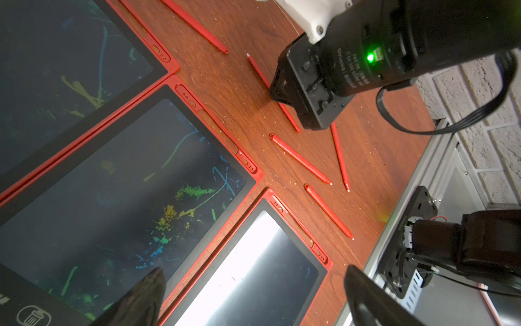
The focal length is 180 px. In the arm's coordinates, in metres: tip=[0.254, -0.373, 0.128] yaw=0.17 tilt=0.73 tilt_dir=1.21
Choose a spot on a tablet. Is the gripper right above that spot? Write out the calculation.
Tablet: pixel (129, 209)
Spot straight below the gripper: (214, 232)
Error right in the picture: about -0.078 m
Error up in the picture: about 0.025 m
Picture right, in the arm's axes = (cos(yaw), sin(yaw)) = (cos(0.17), sin(0.17)) = (0.986, 0.169)
Picture up, in the arm's axes = (-sin(yaw), cos(yaw)) = (-0.169, 0.986)
Move = error right * picture right + error up * picture up = -0.078 * (0.986, 0.169) + 0.025 * (-0.169, 0.986) = (-0.081, 0.011) m
Goal = tip + move = (0.254, -0.373) + (-0.081, 0.011) = (0.173, -0.362) m
Distance to move = sqrt((-0.081)^2 + 0.011^2) = 0.082 m
Lined up (within 0.02 m)? 0.082 >= 0.02, so no
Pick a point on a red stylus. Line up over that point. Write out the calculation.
Red stylus: pixel (310, 189)
Spot straight below the gripper: (214, 232)
Error right in the picture: about 0.128 m
Error up in the picture: about 0.043 m
Picture right, in the arm's axes = (cos(yaw), sin(yaw)) = (cos(0.17), sin(0.17)) = (0.986, 0.169)
Picture up, in the arm's axes = (-sin(yaw), cos(yaw)) = (-0.169, 0.986)
Move = error right * picture right + error up * picture up = 0.128 * (0.986, 0.169) + 0.043 * (-0.169, 0.986) = (0.119, 0.064) m
Goal = tip + move = (0.254, -0.373) + (0.119, 0.064) = (0.373, -0.309) m
Distance to move = sqrt(0.119^2 + 0.064^2) = 0.135 m
Lined up before the move (within 0.02 m)? 0.135 >= 0.02, so no
